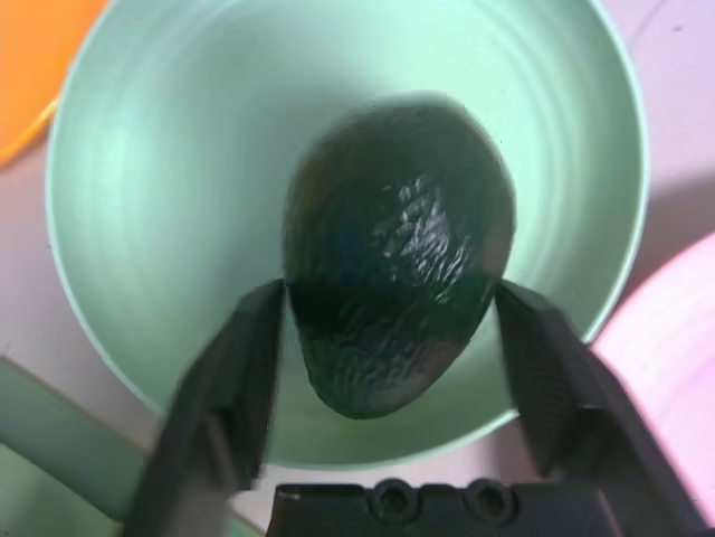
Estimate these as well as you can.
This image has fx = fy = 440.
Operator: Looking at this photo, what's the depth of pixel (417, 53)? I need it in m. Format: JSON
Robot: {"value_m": 0.164}
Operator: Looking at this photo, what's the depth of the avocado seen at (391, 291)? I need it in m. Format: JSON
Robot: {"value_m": 0.107}
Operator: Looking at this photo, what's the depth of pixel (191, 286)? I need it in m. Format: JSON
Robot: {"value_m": 0.164}
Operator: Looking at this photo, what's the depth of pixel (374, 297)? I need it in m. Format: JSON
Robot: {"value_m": 0.109}
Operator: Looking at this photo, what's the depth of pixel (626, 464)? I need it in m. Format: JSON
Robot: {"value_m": 0.077}
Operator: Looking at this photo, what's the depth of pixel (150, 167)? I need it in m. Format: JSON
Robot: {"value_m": 0.170}
